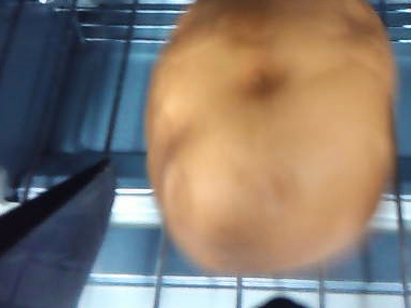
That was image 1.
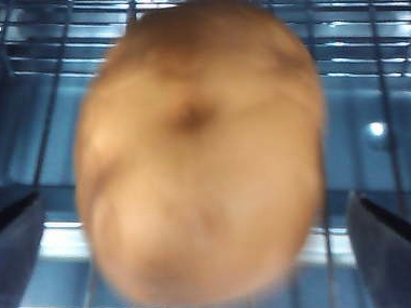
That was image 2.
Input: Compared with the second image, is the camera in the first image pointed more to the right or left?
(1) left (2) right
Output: (1)
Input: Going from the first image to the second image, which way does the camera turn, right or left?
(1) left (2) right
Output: (2)
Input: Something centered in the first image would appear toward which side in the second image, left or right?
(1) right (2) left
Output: (2)
